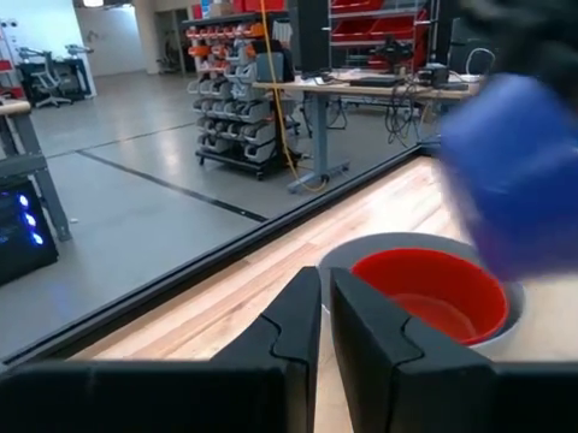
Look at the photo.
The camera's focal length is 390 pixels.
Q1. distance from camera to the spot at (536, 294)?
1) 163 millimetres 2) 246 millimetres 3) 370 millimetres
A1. 3

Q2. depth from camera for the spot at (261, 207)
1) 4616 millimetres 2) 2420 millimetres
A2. 2

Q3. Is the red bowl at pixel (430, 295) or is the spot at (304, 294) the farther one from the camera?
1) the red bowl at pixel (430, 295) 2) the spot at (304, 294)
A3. 1

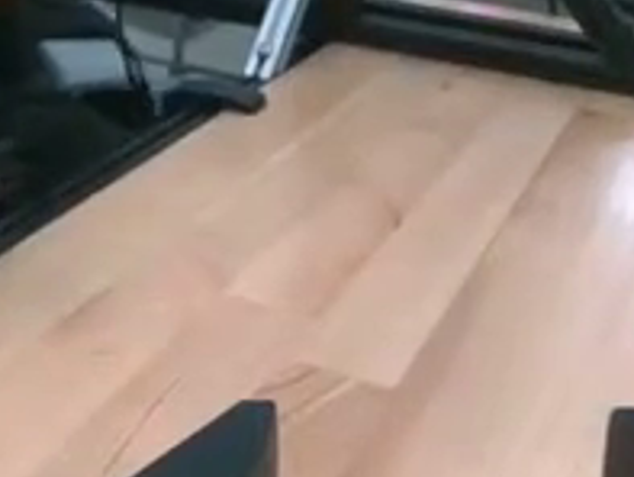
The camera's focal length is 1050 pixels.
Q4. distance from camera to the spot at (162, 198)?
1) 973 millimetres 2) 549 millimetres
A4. 2

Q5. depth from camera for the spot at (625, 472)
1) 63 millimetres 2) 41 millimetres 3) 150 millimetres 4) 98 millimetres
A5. 4

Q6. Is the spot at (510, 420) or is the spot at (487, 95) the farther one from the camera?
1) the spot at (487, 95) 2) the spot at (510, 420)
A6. 1

